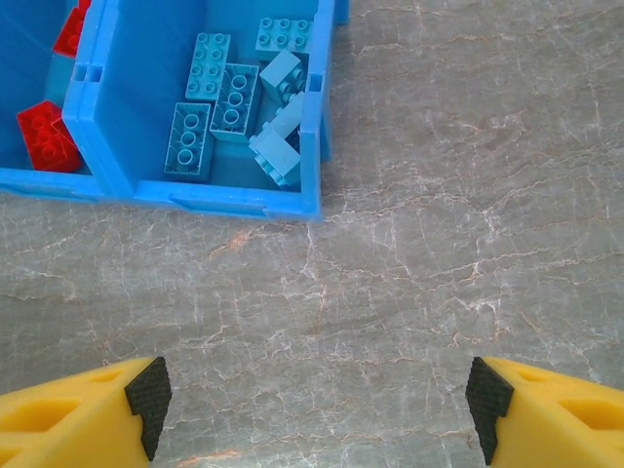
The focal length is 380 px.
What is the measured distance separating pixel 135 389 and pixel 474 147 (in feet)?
1.036

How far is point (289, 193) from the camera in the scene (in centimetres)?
27.2

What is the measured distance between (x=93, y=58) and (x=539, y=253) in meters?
0.351

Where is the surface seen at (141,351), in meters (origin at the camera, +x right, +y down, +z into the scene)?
(-0.147, 0.102, 0.319)

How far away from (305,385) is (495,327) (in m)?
0.155

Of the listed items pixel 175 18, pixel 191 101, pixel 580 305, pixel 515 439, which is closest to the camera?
pixel 515 439

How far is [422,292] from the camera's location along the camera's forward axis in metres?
0.304

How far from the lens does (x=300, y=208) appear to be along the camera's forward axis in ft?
0.884

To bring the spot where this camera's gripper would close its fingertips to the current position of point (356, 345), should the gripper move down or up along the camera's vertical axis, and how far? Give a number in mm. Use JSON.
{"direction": "down", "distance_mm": 56}

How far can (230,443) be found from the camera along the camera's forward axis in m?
0.298

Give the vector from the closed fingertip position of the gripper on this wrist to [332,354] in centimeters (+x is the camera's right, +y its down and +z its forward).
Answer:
(1.3, 6.3, 20.9)

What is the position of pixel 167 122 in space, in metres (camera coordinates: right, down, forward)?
(-0.125, -0.091, 0.318)

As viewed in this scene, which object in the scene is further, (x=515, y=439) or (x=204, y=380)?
(x=204, y=380)

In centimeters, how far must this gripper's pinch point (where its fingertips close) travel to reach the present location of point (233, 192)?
20.3

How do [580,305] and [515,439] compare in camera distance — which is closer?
[515,439]

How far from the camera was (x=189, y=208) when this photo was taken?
0.995ft

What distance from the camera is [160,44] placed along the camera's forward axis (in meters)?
0.298

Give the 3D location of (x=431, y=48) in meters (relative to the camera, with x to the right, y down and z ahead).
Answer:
(0.105, -0.165, 0.343)

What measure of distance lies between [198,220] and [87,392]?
273 millimetres

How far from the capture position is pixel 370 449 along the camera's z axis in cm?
28.7

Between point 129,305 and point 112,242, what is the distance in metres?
0.059

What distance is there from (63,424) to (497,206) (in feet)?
1.042

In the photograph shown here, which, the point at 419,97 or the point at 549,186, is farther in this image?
the point at 419,97

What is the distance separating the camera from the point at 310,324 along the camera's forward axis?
1.013 feet

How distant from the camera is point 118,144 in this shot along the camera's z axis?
26.0cm

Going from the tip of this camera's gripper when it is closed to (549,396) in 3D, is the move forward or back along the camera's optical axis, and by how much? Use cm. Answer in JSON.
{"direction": "back", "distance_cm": 2.4}

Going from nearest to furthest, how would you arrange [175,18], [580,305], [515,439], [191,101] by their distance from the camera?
[515,439] < [580,305] < [175,18] < [191,101]
